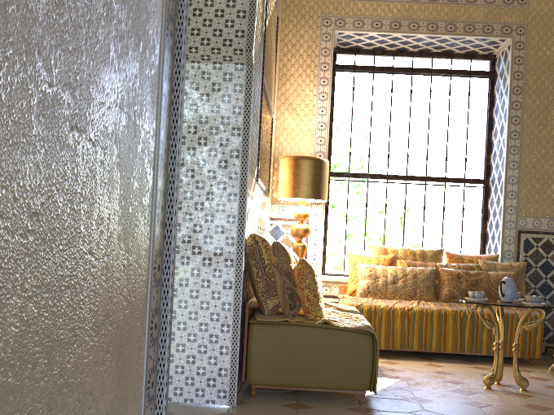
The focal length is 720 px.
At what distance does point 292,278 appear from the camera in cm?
711

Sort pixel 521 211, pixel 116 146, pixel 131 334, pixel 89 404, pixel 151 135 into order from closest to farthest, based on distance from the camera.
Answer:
pixel 89 404
pixel 116 146
pixel 131 334
pixel 151 135
pixel 521 211

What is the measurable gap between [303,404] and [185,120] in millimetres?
2859

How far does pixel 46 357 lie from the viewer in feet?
5.51

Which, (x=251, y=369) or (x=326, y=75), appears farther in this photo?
(x=326, y=75)

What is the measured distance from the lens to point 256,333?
683 cm

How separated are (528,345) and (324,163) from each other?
386 cm

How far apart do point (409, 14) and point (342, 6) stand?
1.07 metres

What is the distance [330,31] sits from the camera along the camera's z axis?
11661 millimetres

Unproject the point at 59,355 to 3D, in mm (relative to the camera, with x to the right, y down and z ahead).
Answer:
(-539, 366, 1771)

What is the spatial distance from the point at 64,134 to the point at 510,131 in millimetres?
10611

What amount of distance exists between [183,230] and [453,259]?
592 cm

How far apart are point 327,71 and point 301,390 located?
6195 millimetres

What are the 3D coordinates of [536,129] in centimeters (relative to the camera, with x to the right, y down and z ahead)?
(409, -122, 1144)

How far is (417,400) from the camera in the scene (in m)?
7.14

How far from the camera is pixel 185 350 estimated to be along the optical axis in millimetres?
6472

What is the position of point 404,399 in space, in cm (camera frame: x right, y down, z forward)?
(128, 194, 715)

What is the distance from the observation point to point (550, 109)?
11.4 m

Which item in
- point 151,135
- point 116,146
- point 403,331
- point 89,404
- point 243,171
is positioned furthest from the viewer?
point 403,331

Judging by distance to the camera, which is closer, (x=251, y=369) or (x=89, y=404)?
(x=89, y=404)

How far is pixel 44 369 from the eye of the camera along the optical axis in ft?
5.49

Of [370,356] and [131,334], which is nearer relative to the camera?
[131,334]

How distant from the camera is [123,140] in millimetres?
2303
